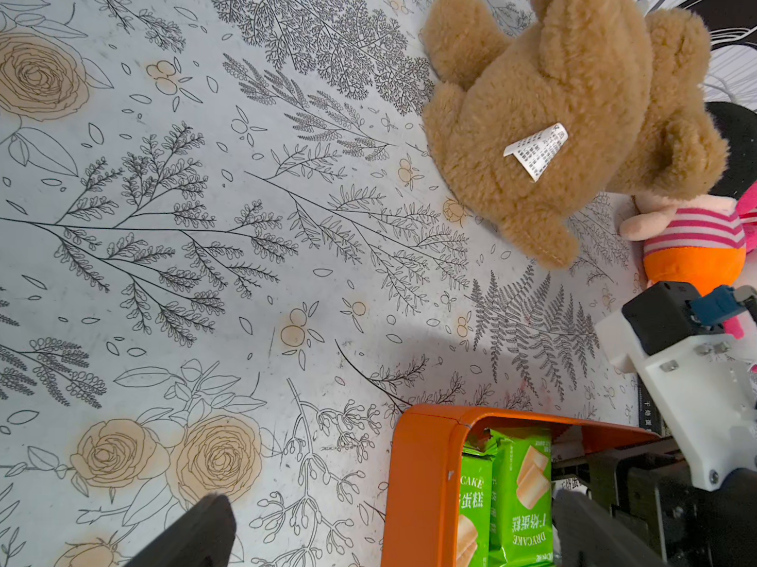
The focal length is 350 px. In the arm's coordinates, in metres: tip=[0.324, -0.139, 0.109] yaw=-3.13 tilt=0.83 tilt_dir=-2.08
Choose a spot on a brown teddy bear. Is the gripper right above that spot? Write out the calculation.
Brown teddy bear: pixel (571, 73)
Going straight down, the gripper lands at: (294, 454)
Gap right in the image: about 0.105 m
Gap up in the image: about 0.178 m
Image right, in the arm's axes = (cos(yaw), sin(yaw)) = (cos(-3.13), sin(-3.13)) = (-1.000, -0.012)
Image up, in the arm's axes = (-sin(yaw), cos(yaw)) = (0.012, -1.000)
Move = gap right * image right + gap up * image up = 0.105 * (-1.000, -0.012) + 0.178 * (0.012, -1.000) = (-0.103, -0.179) m
Target = tip + move = (0.324, -0.139) + (-0.103, -0.179) = (0.221, -0.318) m
Length of the move = sqrt((-0.103)^2 + (-0.179)^2) = 0.207 m
Lined up (within 0.02 m)? 0.207 >= 0.02, so no
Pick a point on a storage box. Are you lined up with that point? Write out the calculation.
Storage box: pixel (433, 430)
Going straight down, the gripper lands at: (294, 454)
Gap right in the image: about 0.062 m
Gap up in the image: about 0.011 m
Image right, in the arm's axes = (cos(yaw), sin(yaw)) = (cos(-3.13), sin(-3.13)) = (-1.000, -0.012)
Image up, in the arm's axes = (-sin(yaw), cos(yaw)) = (0.012, -1.000)
Move = gap right * image right + gap up * image up = 0.062 * (-1.000, -0.012) + 0.011 * (0.012, -1.000) = (-0.062, -0.012) m
Target = tip + move = (0.324, -0.139) + (-0.062, -0.012) = (0.262, -0.151) m
Length of the move = sqrt((-0.062)^2 + (-0.012)^2) = 0.063 m
Lined up (within 0.02 m)? 0.063 >= 0.02, so no
